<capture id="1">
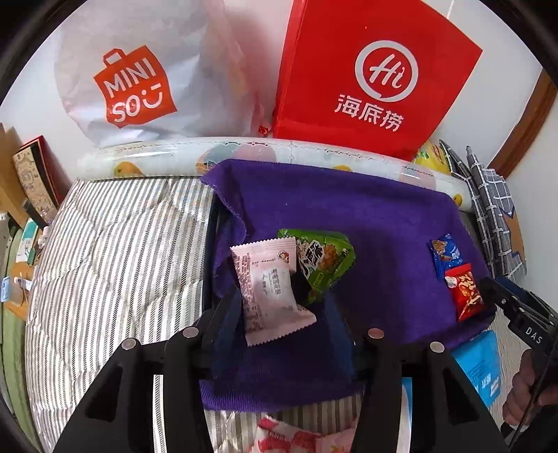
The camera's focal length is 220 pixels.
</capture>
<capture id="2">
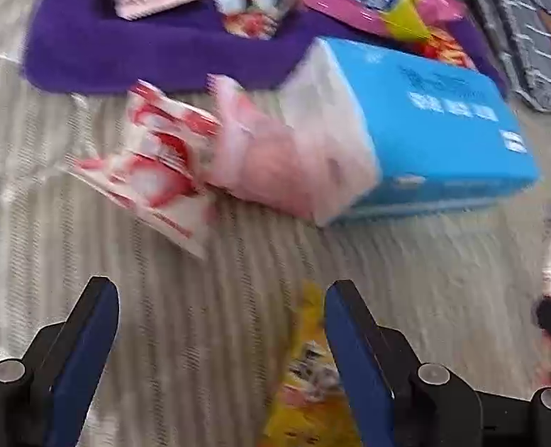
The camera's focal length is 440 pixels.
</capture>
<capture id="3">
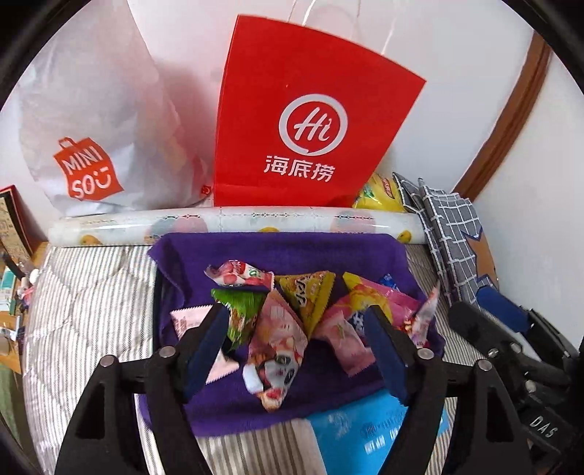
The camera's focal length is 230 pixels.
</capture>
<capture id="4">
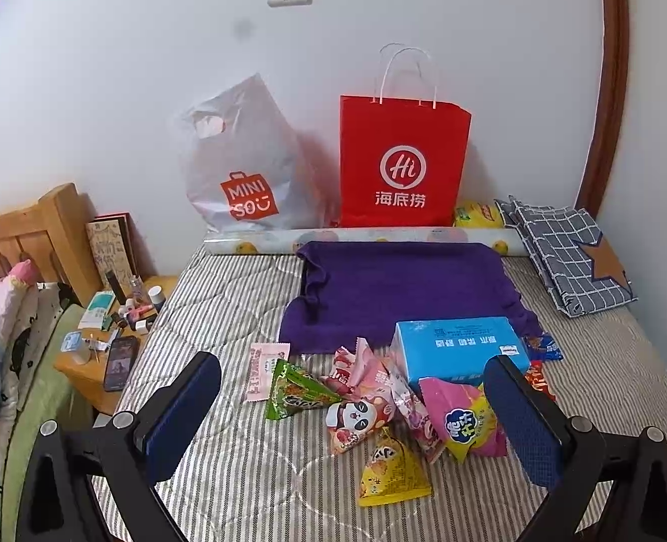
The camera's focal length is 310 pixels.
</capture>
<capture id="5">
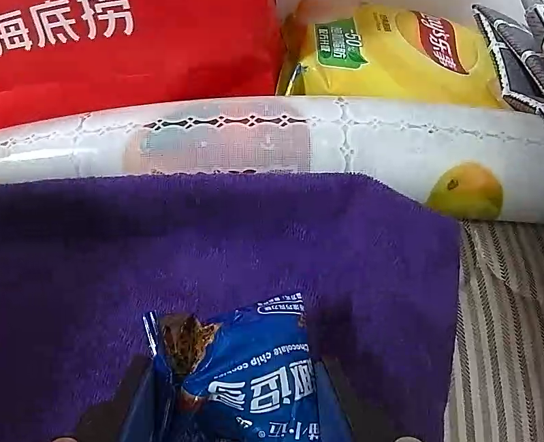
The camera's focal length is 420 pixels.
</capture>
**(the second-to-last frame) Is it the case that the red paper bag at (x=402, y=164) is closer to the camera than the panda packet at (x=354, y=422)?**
No

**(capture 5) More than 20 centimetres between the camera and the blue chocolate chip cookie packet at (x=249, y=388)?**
No

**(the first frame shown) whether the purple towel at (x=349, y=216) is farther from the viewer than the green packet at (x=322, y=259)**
Yes

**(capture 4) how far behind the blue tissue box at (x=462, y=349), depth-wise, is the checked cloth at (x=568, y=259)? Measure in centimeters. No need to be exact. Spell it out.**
Eighteen centimetres

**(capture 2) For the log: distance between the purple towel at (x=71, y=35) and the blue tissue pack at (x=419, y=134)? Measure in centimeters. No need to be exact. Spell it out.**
Eighteen centimetres

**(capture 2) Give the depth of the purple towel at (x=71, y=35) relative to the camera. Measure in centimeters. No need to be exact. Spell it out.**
Eighteen centimetres

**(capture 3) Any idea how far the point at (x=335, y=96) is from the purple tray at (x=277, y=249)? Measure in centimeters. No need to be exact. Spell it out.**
Twenty centimetres

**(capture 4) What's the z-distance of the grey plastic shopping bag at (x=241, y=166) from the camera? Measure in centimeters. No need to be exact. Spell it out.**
Forty-nine centimetres

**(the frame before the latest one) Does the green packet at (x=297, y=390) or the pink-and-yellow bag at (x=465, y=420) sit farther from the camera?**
The green packet

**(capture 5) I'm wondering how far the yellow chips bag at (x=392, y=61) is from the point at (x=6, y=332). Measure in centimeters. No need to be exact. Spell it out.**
Twenty-five centimetres

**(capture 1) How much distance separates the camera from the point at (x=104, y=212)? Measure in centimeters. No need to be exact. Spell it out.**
Eighteen centimetres

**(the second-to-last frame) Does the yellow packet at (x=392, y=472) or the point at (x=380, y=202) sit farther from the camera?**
The point at (x=380, y=202)

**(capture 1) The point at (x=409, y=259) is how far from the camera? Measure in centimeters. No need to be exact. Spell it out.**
Twenty-two centimetres

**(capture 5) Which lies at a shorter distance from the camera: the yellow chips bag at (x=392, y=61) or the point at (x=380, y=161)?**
The point at (x=380, y=161)

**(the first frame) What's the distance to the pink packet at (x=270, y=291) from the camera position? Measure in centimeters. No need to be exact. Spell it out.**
Fifteen centimetres

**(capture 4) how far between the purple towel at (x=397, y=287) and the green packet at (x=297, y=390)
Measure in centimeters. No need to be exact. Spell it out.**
Twenty-seven centimetres

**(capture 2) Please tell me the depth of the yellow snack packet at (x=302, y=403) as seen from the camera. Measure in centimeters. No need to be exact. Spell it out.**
Sixteen centimetres

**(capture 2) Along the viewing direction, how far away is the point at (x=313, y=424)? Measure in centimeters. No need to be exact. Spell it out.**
Sixteen centimetres

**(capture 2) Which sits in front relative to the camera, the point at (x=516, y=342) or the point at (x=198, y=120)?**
The point at (x=198, y=120)

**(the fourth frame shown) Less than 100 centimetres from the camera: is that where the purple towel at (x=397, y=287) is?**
Yes

